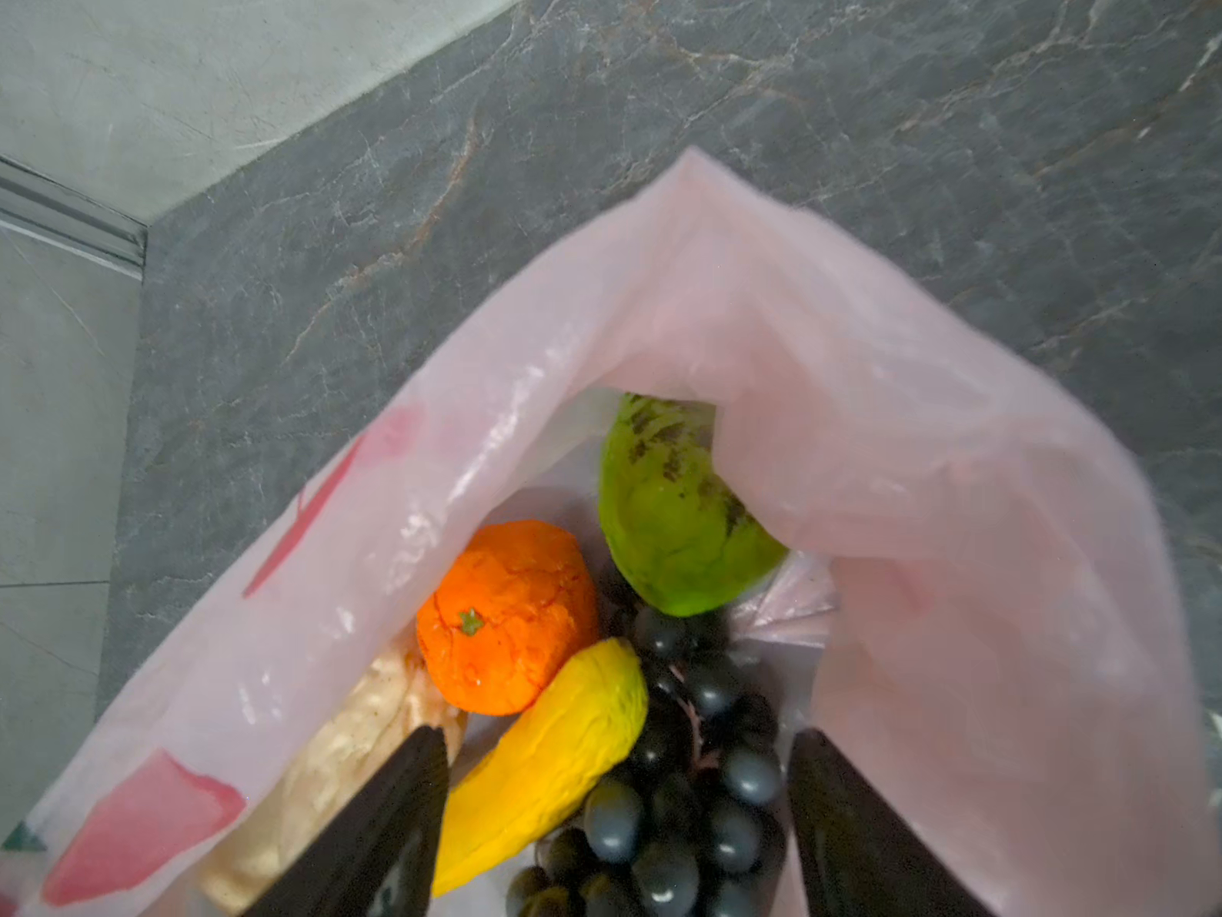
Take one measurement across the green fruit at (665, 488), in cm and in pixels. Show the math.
Actual size ~ 6.2 cm
Edges: (620, 402), (726, 604)
Apparent size = sqrt((726 - 620)**2 + (604 - 402)**2) = 228 px
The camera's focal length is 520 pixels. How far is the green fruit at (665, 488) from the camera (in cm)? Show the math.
Distance from the camera = focal length * actual size / apparent size = 520 * 6.2 / 228 = 14.1 cm
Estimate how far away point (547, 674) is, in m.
0.173
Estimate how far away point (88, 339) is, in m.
0.451
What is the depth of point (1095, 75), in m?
0.167
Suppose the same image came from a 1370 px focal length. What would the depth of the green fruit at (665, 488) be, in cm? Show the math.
Distance from the camera = focal length * actual size / apparent size = 1370 * 6.2 / 228 = 37.3 cm
